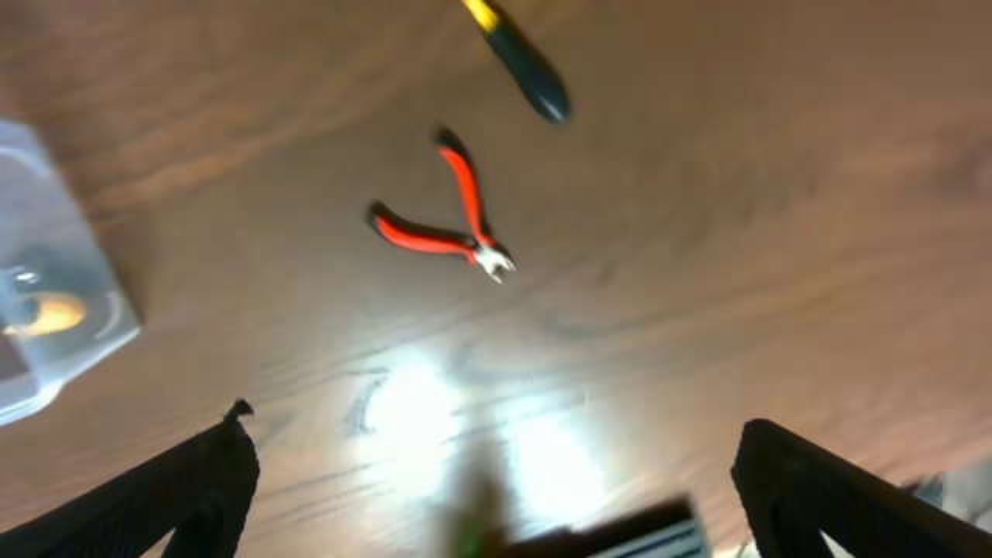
How far forward is the yellow-and-black stubby screwdriver, measured from the fingertips along where the gripper points?
Approximately 0.276 meters
Quick one: lateral offset from the jaws to the container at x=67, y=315?
0.310 meters to the left
I'm aiming for the yellow-and-black stubby screwdriver: left or right from here?
Right
Tell me whether the hand should shift up or down, as the wrist camera sees it, to point at the yellow-and-black stubby screwdriver.
Up
